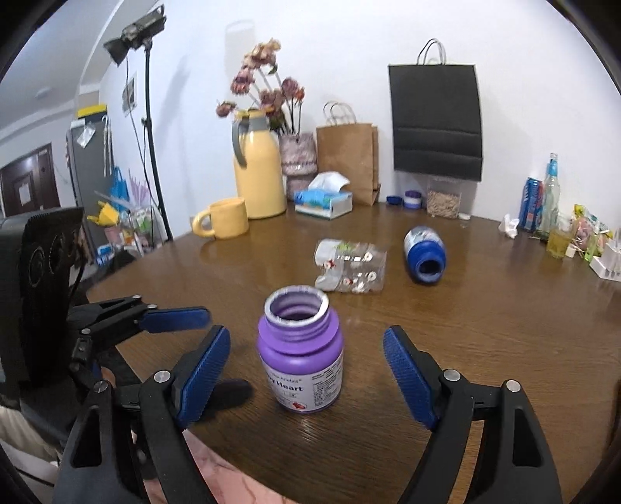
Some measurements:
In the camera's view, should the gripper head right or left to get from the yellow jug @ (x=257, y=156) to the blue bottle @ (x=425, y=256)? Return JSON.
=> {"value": "right"}
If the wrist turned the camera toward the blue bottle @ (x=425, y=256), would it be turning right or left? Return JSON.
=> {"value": "right"}
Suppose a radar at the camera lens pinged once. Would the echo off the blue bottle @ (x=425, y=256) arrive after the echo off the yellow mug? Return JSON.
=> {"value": "no"}
